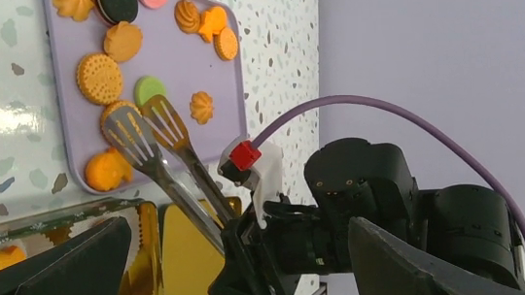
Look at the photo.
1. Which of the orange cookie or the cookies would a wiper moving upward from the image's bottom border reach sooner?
the orange cookie
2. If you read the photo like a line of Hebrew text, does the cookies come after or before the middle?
after
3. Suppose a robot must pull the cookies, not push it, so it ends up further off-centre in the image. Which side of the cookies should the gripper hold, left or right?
left
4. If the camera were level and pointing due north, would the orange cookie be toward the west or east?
west
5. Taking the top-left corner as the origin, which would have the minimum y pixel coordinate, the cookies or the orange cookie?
the cookies
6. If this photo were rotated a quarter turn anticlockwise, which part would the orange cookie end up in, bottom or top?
bottom
